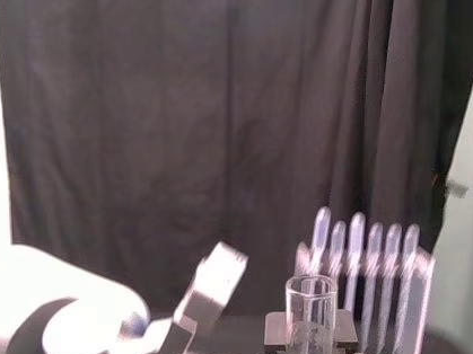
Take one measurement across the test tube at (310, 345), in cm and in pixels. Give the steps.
Real size ~ 1.5 cm
Opposite edges: (287, 345), (332, 345)
Apparent size = 332 - 287 = 45 px
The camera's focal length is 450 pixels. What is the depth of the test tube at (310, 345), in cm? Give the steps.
Distance = focal length * real size / apparent size = 450 * 1.5 / 45 = 15.0 cm
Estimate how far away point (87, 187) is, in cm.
119.5
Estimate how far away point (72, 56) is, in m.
1.136
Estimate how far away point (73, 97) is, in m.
1.150
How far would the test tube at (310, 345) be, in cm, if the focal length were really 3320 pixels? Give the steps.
Distance = focal length * real size / apparent size = 3320 * 1.5 / 45 = 110.7 cm
